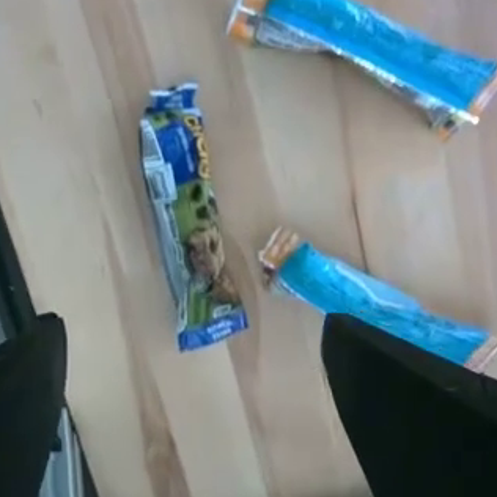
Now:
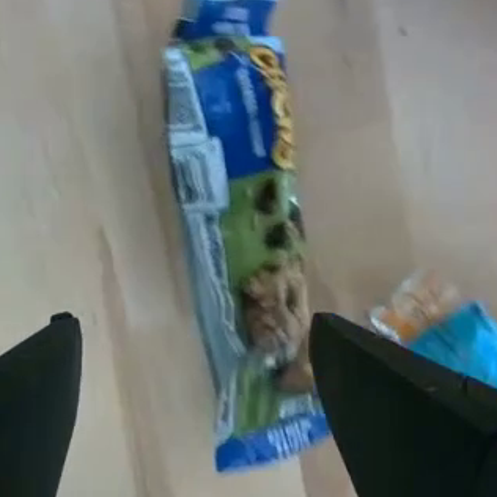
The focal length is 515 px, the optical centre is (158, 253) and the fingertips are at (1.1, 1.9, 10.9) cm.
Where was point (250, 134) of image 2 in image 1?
[186, 161]
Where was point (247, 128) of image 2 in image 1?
[185, 157]
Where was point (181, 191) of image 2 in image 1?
[151, 192]
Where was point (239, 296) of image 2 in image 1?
[185, 245]
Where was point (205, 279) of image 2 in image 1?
[166, 238]
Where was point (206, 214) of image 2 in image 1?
[165, 204]
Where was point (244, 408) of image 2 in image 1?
[192, 310]
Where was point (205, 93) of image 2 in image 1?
[162, 140]
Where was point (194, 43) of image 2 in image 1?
[155, 115]
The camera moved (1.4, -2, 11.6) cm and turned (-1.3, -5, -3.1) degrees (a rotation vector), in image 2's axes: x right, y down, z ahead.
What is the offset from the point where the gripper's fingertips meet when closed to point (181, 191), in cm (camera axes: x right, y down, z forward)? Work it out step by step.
Same point in image 1: (151, 192)
Lens distortion: small, but the shift is too small to rely on once the turn is undone
Depth ≈ 13.3 cm
Right of the camera = (x − centre x) × depth ÷ focal length = (181 − 158) × 13.3 ÷ 515 = 0.6 cm
Down from the camera = (y − centre y) × depth ÷ focal length = (191 − 253) × 13.3 ÷ 515 = -1.6 cm
From the fingertips = (right, down, depth) − fingertips = (0.6, -1.6, 13.3) − (1.1, 1.9, 10.9) = (-0.5, -3.5, 2.4) cm
If I closed now, would that point be between the fingertips? no
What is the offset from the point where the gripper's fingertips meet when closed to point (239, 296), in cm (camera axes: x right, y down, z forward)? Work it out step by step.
Same point in image 1: (185, 245)
Lens distortion: small
Corrected for the turn = (185, 245) rotated by (1.3, 5, 3.1) degrees = (231, 236)
Parallax in y = 236 − 296 = -60 px
Pixels from centre = 236 − 253 = -17 px
Depth = (focal length × move down − pixels from centre × move ahead) ÷ parallax = (515 × (-2) − (-17) × 11.6) ÷ (-60) = (-1030 − (-197.2)) ÷ (-60) = -832.8 ÷ (-60) = 13.9 cm
Right of the camera = (x − centre x) × depth ÷ focal length = (239 − 158) × 13.9 ÷ 515 = 2.2 cm
Down from the camera = (y − centre y) × depth ÷ focal length = (296 − 253) × 13.9 ÷ 515 = 1.2 cm
From the fingertips = (right, down, depth) − fingertips = (2.2, 1.2, 13.9) − (1.1, 1.9, 10.9) = (1.1, -0.7, 3.0) cm
If I closed now, would that point be between the fingertips? no
